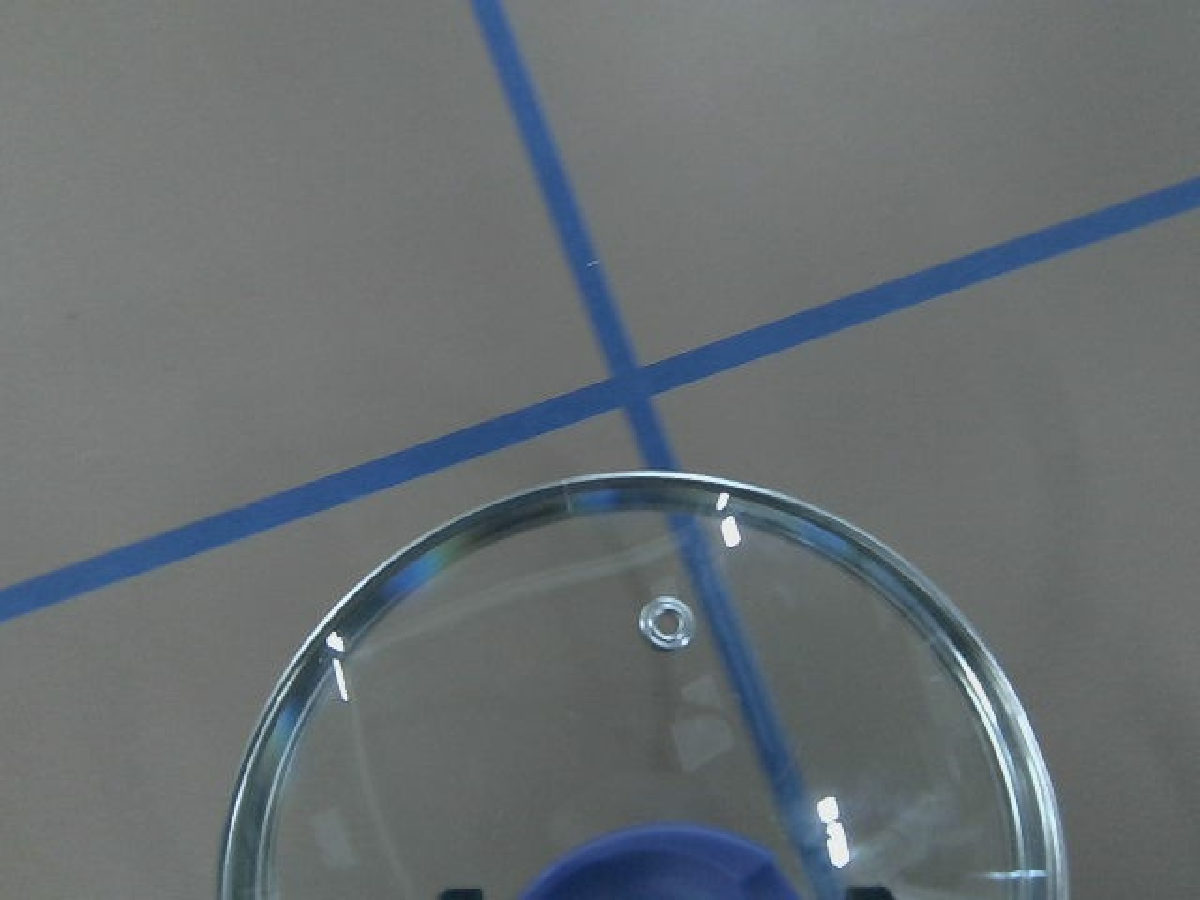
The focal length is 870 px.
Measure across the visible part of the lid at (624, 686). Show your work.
Real span ≈ 16.8 cm
Opposite edges: (278, 686), (1009, 686)
Apparent span = 1009 - 278 = 731 px
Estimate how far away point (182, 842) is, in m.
0.263
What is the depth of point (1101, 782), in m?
0.269
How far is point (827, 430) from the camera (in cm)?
27.8
